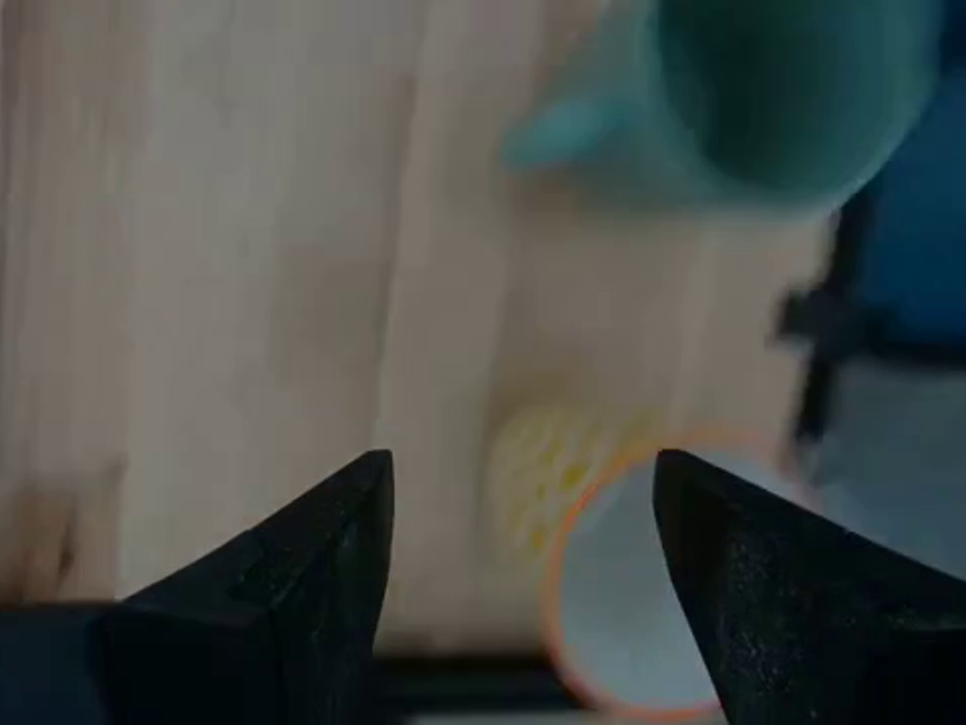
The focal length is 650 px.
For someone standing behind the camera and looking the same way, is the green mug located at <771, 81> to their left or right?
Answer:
right
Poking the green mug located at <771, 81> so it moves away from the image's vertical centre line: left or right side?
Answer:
left
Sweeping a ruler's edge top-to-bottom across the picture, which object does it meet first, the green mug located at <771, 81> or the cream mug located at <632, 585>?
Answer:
the green mug
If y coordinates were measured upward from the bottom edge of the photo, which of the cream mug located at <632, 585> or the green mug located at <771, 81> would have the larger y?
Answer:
the green mug
